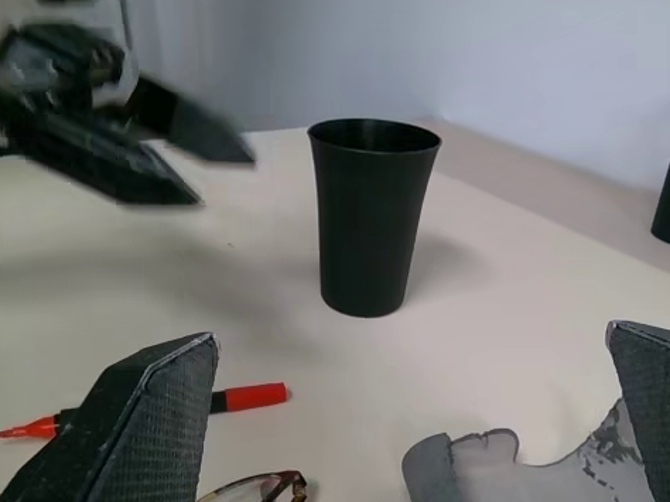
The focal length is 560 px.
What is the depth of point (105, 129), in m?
0.220
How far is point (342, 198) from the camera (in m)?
0.333
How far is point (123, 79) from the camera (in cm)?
27.1
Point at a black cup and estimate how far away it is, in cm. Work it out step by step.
Position in the image: (362, 260)
Opposite edges: (374, 120), (374, 316)
Span in the image = 316 − 120 = 196 px
Real span ≈ 13.0 cm
Distance from the camera = focal length × real span ÷ span in the image = 560 × 13.0 ÷ 196 = 37.1 cm
